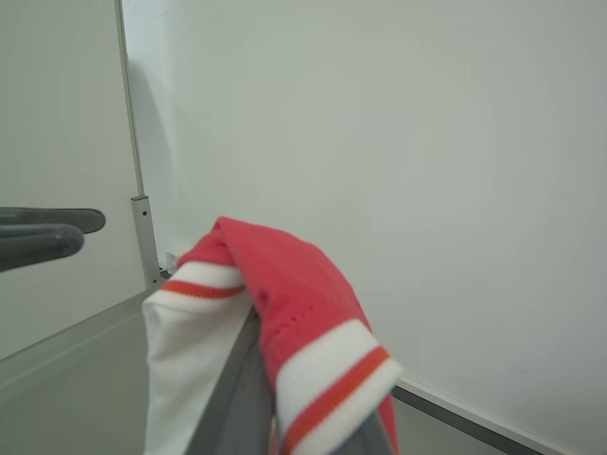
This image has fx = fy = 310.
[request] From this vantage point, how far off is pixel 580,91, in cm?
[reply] 42.0
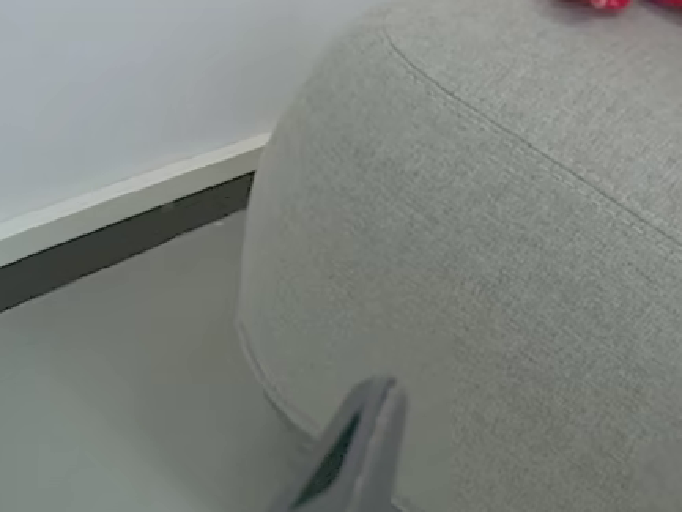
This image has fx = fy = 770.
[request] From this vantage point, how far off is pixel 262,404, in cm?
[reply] 59.2
